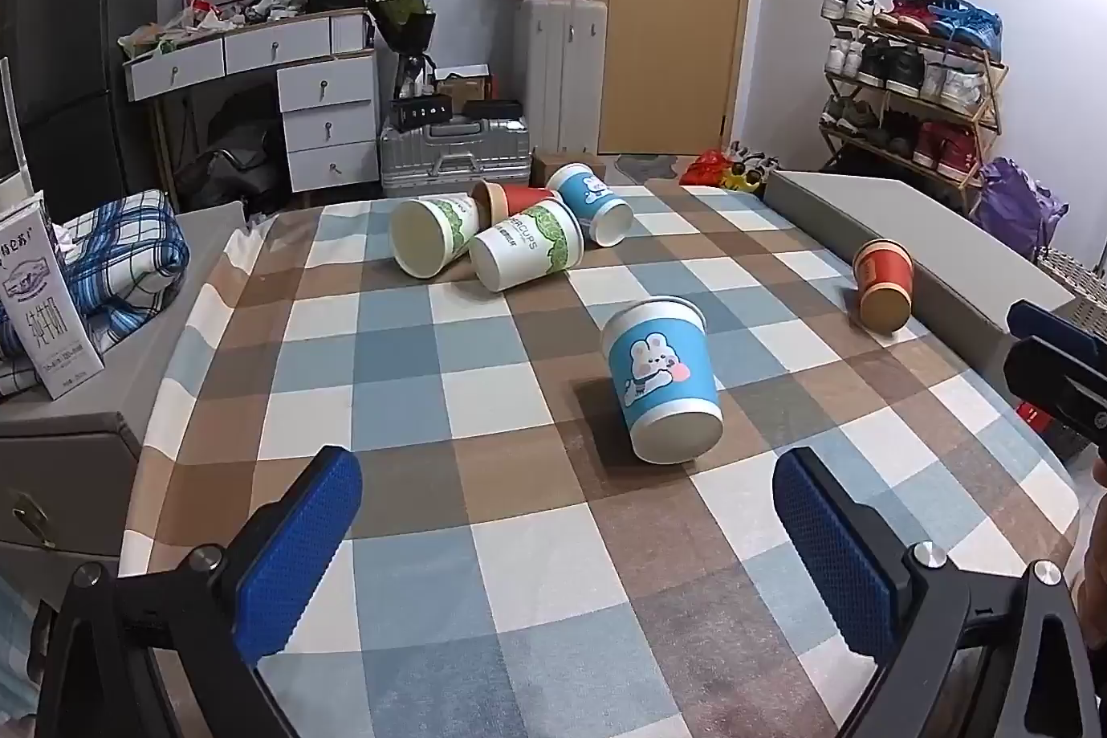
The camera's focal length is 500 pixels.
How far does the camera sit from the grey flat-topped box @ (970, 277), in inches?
16.8 inches.
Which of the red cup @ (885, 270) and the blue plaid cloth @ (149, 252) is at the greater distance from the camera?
The red cup.
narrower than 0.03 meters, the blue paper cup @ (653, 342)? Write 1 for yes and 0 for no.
0
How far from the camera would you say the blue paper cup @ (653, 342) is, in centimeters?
27.9 centimeters.
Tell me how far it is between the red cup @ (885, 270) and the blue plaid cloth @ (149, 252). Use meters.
0.628 meters.
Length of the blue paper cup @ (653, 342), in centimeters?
9.8 centimeters.
